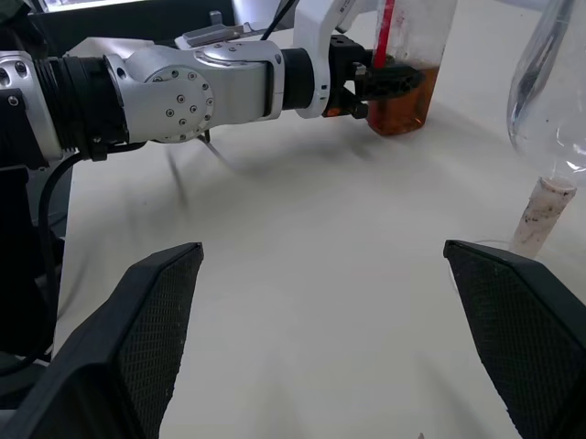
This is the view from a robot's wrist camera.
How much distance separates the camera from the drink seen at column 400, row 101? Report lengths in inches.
13.6 in.
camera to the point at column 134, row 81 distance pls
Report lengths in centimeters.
I'd estimate 24.0 cm.
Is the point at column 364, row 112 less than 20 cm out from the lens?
No.
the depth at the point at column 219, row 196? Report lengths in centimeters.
That's 31.2 cm.
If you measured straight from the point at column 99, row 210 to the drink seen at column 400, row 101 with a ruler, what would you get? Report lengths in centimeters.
Around 29.5 cm.
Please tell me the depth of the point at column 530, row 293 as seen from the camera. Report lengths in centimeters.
Depth: 6.8 cm.
